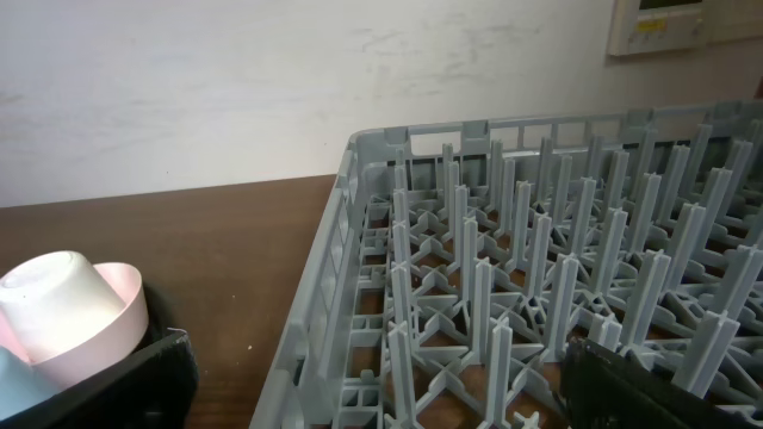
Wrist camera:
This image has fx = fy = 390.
Judging by the wrist camera, the tool tip reaches alignment with the light blue cup by moving down.
In the pointing direction, the distance still to close between the jaws and the light blue cup is 9.2 centimetres.
The TCP must translate sideways to align with the light blue cup, by 21.0 centimetres to the left.
